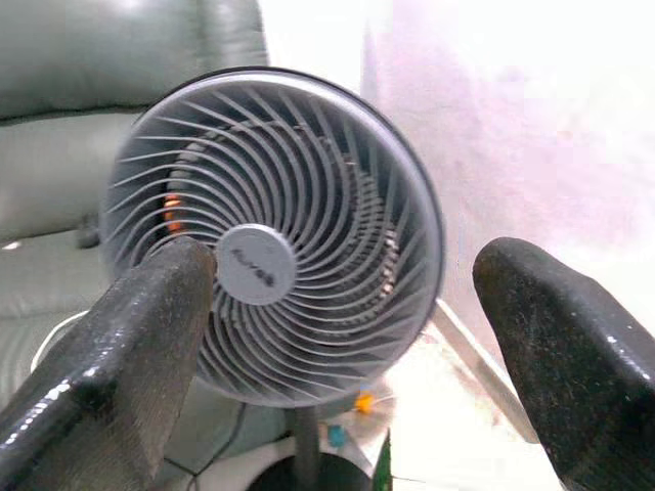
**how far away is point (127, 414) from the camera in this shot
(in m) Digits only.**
0.061

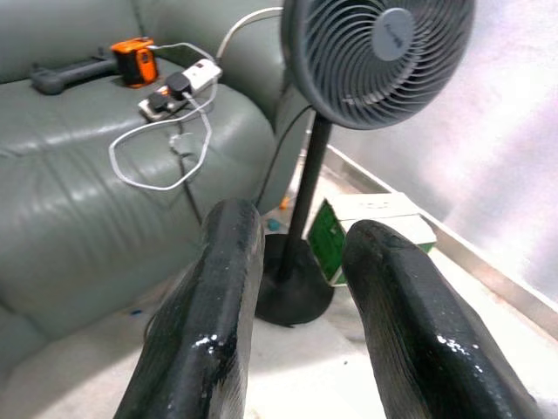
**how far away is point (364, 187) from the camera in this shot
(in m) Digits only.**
1.302

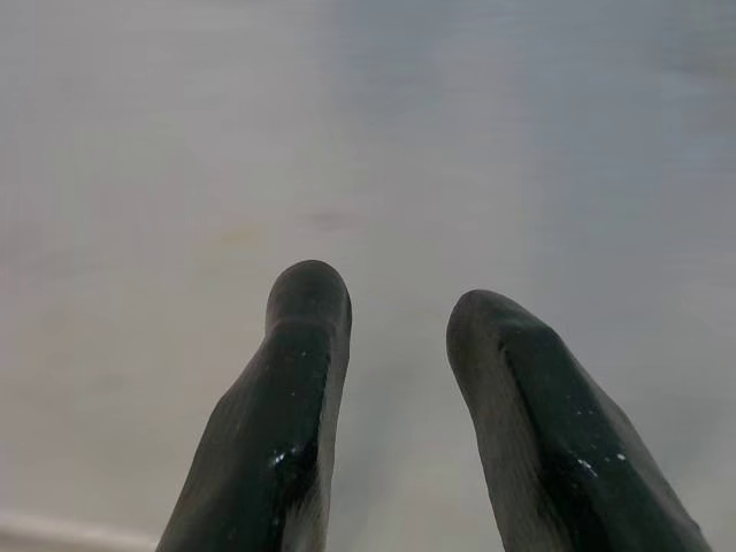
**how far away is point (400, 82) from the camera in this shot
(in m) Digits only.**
0.281

